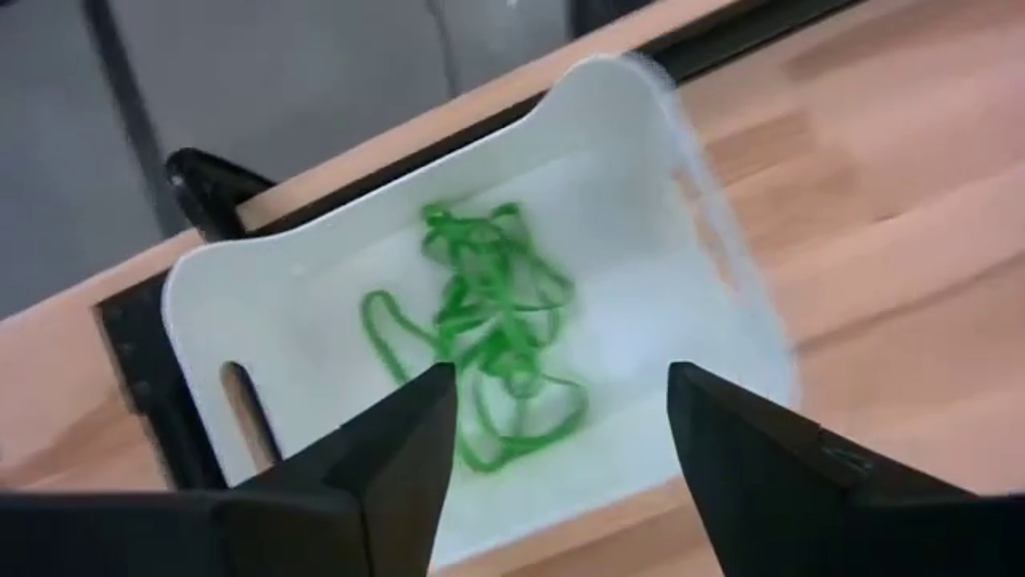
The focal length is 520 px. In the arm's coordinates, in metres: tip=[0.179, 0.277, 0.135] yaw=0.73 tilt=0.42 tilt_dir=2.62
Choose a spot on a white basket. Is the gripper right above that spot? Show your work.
White basket: pixel (596, 159)
Where the gripper would land: (581, 348)
Offset right in the image ≈ 0.008 m
Offset up in the image ≈ 0.091 m
Image right, in the arm's axes = (cos(yaw), sin(yaw)) = (cos(0.73), sin(0.73)) = (0.745, 0.667)
Image up, in the arm's axes = (-sin(yaw), cos(yaw)) = (-0.667, 0.745)
Move = offset right × image right + offset up × image up = 0.008 × (0.745, 0.667) + 0.091 × (-0.667, 0.745) = (-0.055, 0.073) m
New position = tip + move = (0.179, 0.277) + (-0.055, 0.073) = (0.124, 0.350) m
Distance to move = √((-0.055)² + 0.073²) = 0.091 m
Lined up (within 0.02 m)? 0.091 ≥ 0.02, so no
